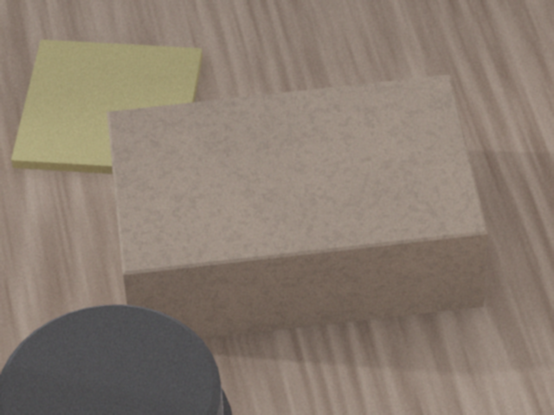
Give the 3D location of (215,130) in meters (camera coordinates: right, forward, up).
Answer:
(-0.020, 0.767, 0.025)

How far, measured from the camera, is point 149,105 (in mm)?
822

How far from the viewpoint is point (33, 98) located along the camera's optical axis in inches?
32.51

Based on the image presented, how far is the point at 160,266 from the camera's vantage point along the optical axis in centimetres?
73.0

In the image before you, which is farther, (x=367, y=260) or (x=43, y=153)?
(x=43, y=153)

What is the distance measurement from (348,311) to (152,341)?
0.16 metres

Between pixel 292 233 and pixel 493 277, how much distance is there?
76 millimetres

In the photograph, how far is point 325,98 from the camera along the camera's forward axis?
77.5 centimetres

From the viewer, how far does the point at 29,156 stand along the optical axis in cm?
80.8

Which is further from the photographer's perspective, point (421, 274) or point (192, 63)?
point (192, 63)

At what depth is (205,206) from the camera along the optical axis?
746mm

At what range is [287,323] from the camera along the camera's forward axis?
2.486ft

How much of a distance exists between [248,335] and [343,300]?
0.109ft

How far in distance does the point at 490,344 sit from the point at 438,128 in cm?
7.2

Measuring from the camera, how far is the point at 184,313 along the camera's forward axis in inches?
29.43

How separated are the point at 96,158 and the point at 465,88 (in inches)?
5.20

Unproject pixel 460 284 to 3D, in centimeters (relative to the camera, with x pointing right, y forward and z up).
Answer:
(5.8, 75.3, -2.5)

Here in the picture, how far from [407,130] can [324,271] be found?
5.8 cm

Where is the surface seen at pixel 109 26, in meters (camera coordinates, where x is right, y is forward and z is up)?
(-0.061, 0.854, 0.066)

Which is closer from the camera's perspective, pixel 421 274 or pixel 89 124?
pixel 421 274

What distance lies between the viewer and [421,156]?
0.76 m
